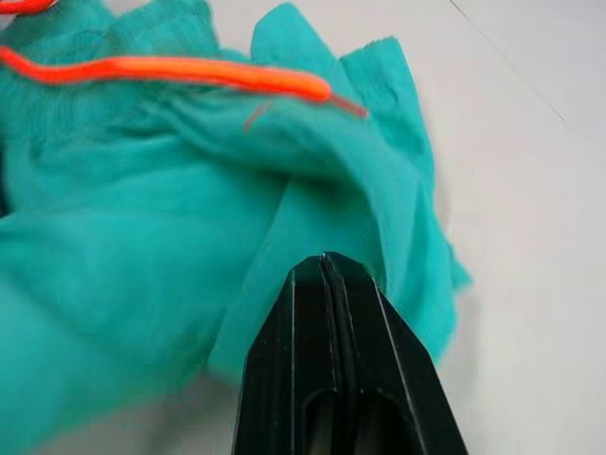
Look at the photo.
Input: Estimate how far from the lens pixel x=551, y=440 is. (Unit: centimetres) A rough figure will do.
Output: 10 centimetres
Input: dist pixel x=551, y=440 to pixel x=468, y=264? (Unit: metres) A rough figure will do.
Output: 0.06 metres
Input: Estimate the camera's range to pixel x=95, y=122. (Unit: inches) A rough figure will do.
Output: 6 inches
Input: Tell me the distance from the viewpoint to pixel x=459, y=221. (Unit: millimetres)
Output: 141 millimetres
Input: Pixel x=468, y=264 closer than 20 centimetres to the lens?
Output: yes
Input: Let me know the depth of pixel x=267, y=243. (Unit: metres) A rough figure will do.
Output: 0.11 metres
